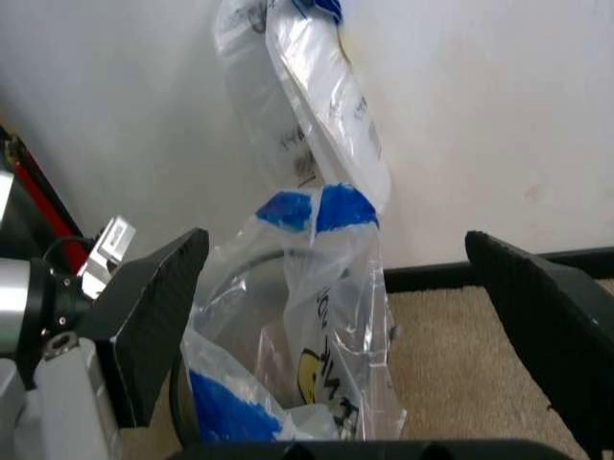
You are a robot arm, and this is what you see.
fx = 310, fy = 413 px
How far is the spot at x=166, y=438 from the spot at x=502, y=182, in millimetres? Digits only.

765

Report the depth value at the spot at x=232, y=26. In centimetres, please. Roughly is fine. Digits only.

48

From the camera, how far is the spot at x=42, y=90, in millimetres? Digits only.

723

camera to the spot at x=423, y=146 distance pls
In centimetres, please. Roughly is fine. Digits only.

55

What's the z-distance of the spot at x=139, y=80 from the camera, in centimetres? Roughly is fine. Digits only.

64

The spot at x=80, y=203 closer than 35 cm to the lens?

no

